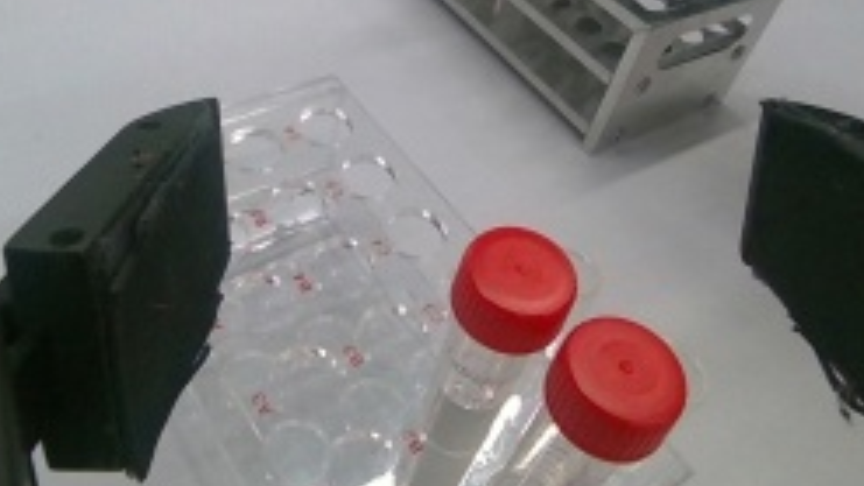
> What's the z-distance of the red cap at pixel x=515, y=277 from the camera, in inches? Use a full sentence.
The depth of the red cap at pixel x=515, y=277 is 5 in.
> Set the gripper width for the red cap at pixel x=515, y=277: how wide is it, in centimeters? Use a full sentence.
For the red cap at pixel x=515, y=277, the width is 2 cm.
